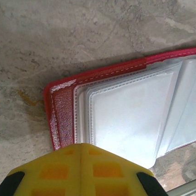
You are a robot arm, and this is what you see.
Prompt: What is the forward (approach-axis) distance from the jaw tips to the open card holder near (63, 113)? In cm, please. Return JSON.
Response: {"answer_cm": 1.1}

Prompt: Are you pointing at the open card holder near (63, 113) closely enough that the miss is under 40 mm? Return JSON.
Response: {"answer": true}

